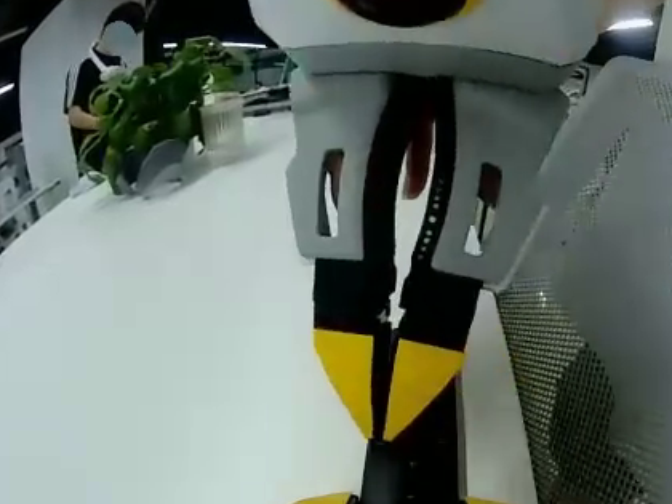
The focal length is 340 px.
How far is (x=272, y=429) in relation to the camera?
14.9cm

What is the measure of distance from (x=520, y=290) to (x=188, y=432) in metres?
0.22

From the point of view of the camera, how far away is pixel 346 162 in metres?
0.10

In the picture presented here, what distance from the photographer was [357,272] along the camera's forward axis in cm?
10.9

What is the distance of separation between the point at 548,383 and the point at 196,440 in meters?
0.19

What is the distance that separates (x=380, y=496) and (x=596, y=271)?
15.0 centimetres

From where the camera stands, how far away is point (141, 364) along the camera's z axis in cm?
19.7

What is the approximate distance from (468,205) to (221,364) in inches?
6.53

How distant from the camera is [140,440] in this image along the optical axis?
0.481ft

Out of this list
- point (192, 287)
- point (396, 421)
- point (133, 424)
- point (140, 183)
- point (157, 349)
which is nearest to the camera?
point (396, 421)

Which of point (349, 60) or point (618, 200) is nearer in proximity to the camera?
point (349, 60)

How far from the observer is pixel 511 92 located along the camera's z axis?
78mm

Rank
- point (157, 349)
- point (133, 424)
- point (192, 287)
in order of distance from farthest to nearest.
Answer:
point (192, 287) > point (157, 349) > point (133, 424)

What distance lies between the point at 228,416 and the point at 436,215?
143 millimetres

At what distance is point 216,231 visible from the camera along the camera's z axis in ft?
1.13

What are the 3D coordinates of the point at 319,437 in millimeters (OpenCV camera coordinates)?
(-11, 86, 143)

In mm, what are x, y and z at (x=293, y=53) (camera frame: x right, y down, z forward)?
(-15, -55, 82)

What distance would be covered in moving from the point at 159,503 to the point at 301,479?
7.8cm

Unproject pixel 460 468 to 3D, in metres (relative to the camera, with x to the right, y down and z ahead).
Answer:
(0.048, 0.086, 0.109)

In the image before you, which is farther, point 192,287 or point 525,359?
point 192,287

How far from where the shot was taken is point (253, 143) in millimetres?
692

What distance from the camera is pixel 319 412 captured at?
156 millimetres
